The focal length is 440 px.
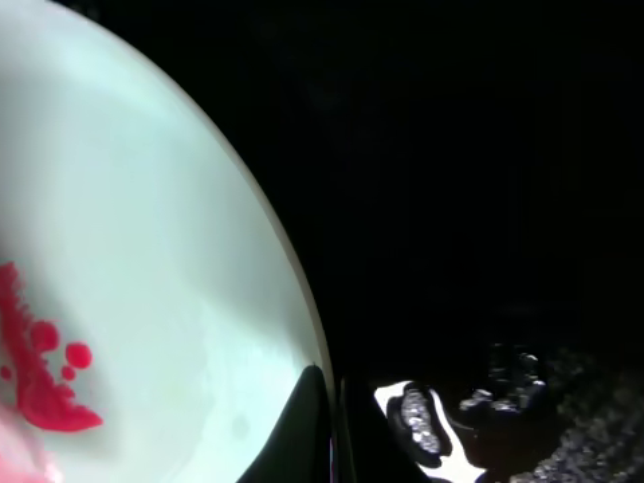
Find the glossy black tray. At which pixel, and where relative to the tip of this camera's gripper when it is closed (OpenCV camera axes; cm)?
(537,160), offset (4.3, -5.0, -0.9)

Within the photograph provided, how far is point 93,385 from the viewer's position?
132 mm

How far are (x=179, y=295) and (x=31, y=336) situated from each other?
0.185 ft

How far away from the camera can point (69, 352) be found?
0.132m

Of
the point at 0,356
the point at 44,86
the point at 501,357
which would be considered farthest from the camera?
the point at 0,356

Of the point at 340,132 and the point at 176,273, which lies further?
the point at 176,273

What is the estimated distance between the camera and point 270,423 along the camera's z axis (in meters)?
0.116

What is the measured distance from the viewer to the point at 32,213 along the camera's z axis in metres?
0.125

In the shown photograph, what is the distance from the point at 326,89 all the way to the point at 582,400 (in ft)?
0.282

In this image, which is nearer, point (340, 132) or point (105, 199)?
point (340, 132)

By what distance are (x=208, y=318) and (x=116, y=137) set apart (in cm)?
5.4

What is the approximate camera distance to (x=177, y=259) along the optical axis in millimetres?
115

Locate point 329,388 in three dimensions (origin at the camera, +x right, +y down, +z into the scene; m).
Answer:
(0.002, 0.033, 0.098)

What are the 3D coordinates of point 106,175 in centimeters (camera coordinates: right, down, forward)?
(-5.8, -1.8, 11.6)

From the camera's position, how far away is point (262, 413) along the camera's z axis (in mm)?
117

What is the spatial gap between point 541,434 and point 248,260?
0.078 metres

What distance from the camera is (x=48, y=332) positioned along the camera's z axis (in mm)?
132

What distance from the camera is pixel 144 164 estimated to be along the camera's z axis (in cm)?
11.2
